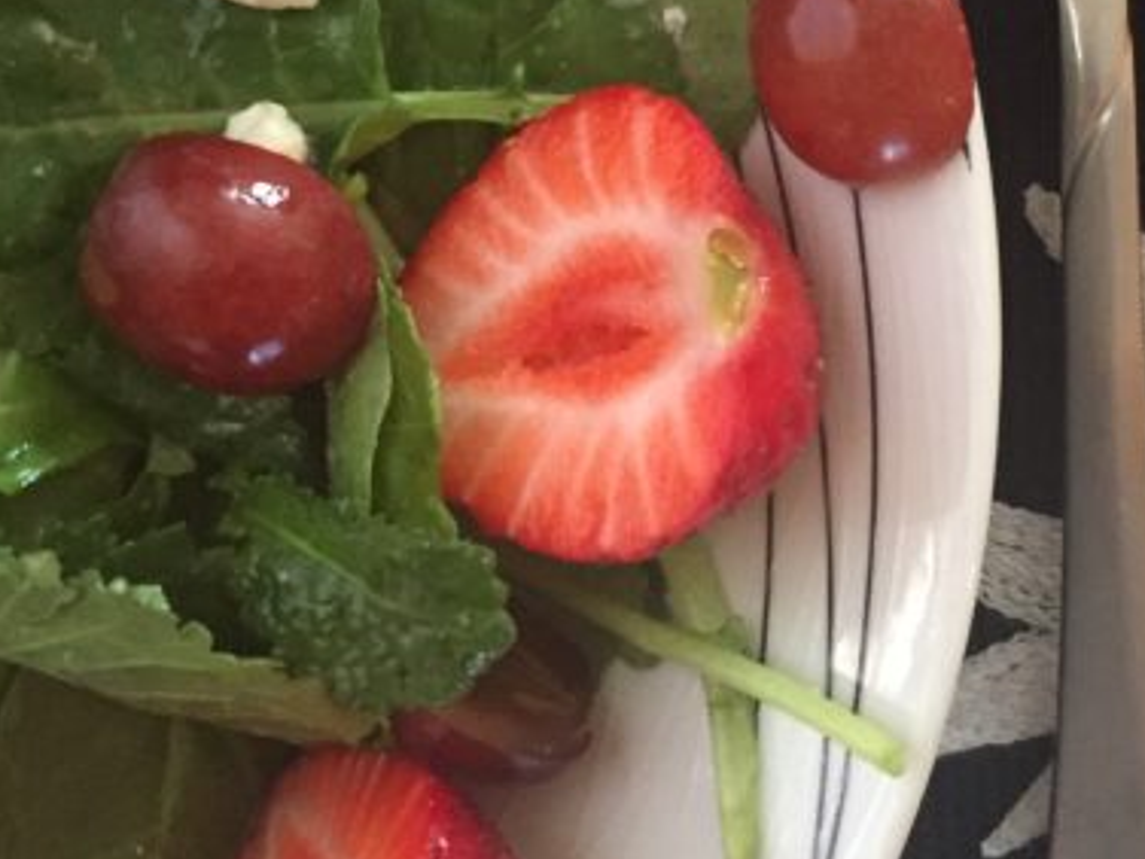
[request] Let's figure out how wide the red grape near column 229, row 263 is.
a) 1.9 centimetres
b) 0.9 centimetres
c) 0.4 centimetres
[reply] a
